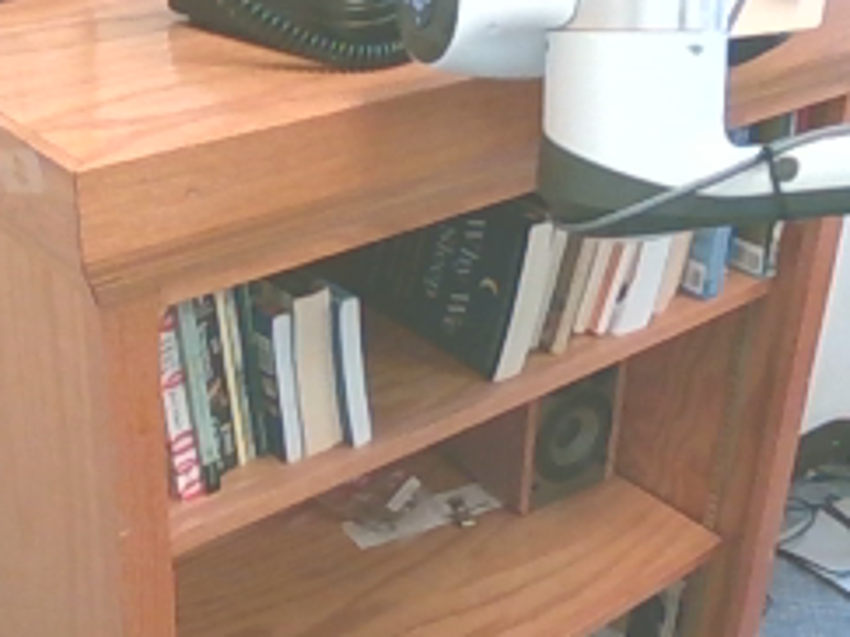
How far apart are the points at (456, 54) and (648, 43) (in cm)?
10.7
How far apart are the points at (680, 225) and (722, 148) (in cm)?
4.5
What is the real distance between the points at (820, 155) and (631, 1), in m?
0.12
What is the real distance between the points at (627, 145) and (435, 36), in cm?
12.1
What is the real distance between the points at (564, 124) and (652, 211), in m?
0.07
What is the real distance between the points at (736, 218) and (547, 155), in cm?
10.5
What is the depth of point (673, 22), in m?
0.71
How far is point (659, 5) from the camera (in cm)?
70.4
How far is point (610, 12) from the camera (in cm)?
70.9
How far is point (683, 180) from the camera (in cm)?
71.9
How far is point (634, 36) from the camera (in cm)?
70.8
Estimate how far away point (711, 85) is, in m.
0.73
